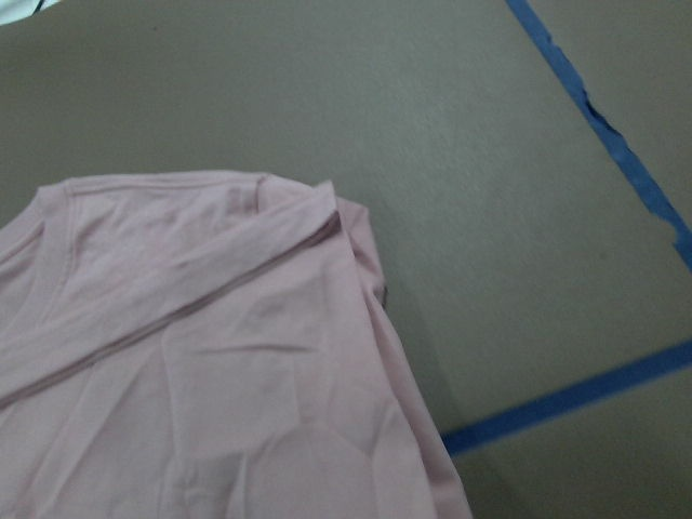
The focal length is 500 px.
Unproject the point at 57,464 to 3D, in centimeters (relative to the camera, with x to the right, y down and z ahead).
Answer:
(-14.7, 10.5, 25.2)

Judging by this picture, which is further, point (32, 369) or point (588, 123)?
point (32, 369)

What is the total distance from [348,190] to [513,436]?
14.4cm

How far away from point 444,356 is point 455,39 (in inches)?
7.20

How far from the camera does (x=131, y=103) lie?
33.0 cm

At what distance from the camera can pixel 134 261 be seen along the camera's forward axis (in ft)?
0.933

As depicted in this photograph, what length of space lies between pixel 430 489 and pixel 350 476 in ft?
0.112

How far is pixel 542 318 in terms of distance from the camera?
22.5 cm

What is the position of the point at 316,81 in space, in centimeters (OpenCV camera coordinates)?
(-1.9, -10.6, 30.2)

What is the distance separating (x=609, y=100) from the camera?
0.255m

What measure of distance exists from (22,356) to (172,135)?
15.4 centimetres

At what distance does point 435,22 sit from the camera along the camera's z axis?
29.7 centimetres

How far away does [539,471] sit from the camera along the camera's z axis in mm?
205

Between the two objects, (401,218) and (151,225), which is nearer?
(401,218)

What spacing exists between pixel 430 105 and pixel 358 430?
0.176 metres

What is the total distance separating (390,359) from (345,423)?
0.116 ft

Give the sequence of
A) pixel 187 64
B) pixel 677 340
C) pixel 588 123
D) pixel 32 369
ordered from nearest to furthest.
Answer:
pixel 677 340 < pixel 588 123 < pixel 32 369 < pixel 187 64

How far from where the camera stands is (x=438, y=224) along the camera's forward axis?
0.252 meters

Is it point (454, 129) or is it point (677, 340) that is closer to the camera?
point (677, 340)

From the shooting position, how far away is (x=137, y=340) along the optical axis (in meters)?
0.266

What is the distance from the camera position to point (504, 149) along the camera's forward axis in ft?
0.848

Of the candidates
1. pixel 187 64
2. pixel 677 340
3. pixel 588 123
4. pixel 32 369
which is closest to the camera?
pixel 677 340

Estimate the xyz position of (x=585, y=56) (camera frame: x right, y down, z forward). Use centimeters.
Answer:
(12.7, -10.7, 26.6)
